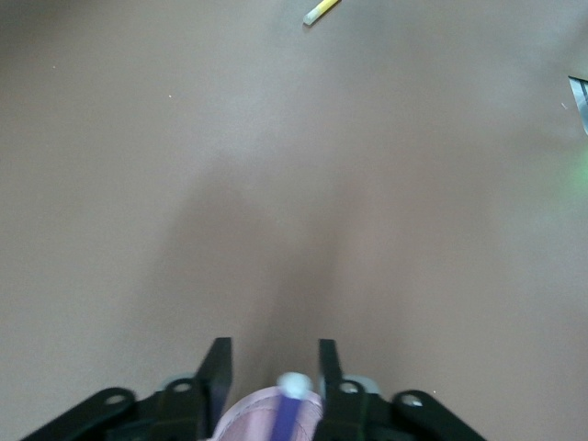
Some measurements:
Q1. What's the depth to the spot at (341, 25)? Report lengths in millimeters. A rough figure will do.
A1. 577

Q2. What's the depth to the spot at (68, 277)? Report lengths in millimeters. A rough figure will do.
A2. 295

Q3. What's the depth to the purple pen seen at (292, 409)? Report lengths in millimeters. A rough figure will do.
A3. 220

Q4. What's the depth to the spot at (73, 112)? Report lengths in millimeters. A rough figure will do.
A4. 381

Q5. What's the depth to the spot at (373, 218)? Report lengths in millimeters. A rough figure will do.
A5. 395

